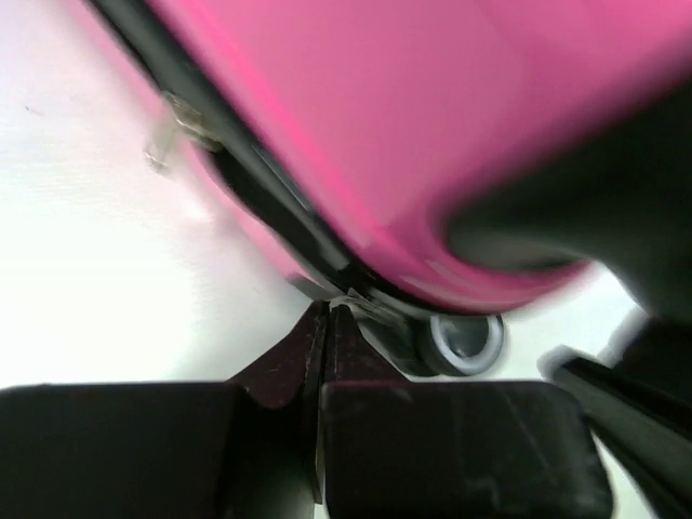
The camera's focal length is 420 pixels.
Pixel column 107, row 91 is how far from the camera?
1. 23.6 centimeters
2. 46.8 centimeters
1.
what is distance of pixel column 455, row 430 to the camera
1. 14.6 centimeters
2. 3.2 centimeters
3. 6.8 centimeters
2.
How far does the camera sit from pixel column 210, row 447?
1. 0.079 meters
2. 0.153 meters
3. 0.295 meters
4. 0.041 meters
4.
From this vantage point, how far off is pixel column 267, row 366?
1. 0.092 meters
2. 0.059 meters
1.
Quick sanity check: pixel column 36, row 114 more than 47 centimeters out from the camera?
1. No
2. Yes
1.
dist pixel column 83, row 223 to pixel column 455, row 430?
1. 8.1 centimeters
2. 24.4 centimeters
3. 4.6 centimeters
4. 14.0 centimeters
2.
